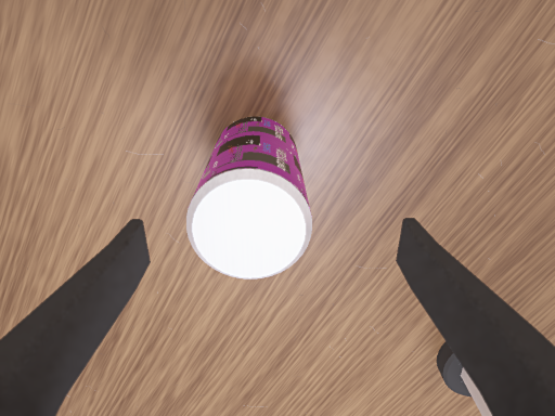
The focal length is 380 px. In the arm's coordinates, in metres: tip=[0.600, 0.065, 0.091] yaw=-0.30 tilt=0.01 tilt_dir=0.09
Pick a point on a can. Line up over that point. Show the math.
Can: pixel (250, 203)
Spot straight below the gripper: (272, 204)
Gap right in the image ≈ -0.011 m
Gap up in the image ≈ 0.001 m
Image right, in the arm's axes = (cos(yaw), sin(yaw)) = (cos(-0.30), sin(-0.30)) = (0.955, -0.296)
Image up, in the arm's axes = (-sin(yaw), cos(yaw)) = (0.296, 0.955)
Move = gap right × image right + gap up × image up = -0.011 × (0.955, -0.296) + 0.001 × (0.296, 0.955) = (-0.010, 0.004) m
New position = tip + move = (0.600, 0.065) + (-0.010, 0.004) = (0.590, 0.069) m
Distance to move = √((-0.010)² + 0.004²) = 0.011 m
Lined up already (within 0.02 m)? 0.011 < 0.02, so yes
